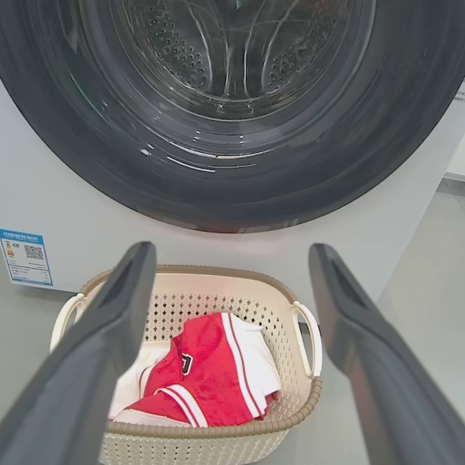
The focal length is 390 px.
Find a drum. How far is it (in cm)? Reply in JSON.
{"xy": [165, 44], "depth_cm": 43.6}
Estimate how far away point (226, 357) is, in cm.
46.5
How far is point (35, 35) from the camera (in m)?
0.379
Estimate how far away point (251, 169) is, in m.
0.447
